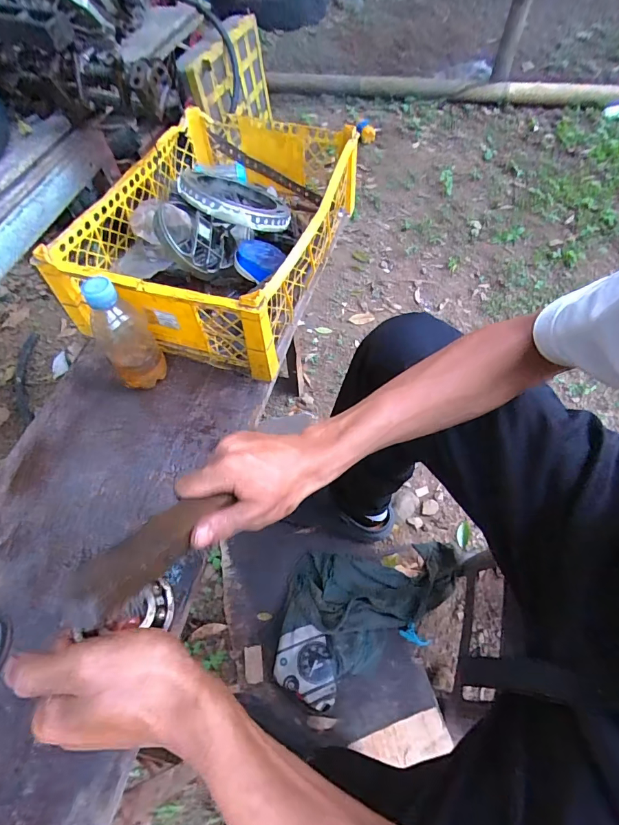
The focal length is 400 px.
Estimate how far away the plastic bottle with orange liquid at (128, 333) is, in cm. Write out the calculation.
Edge pixels: (93, 277), (151, 388)
True size ~ 15.9 cm
Size in the image = sqrt((151 - 93)**2 + (388 - 277)**2) = 125 px
Distance = focal length * true size / size in the image = 400 * 15.9 / 125 = 50.9 cm
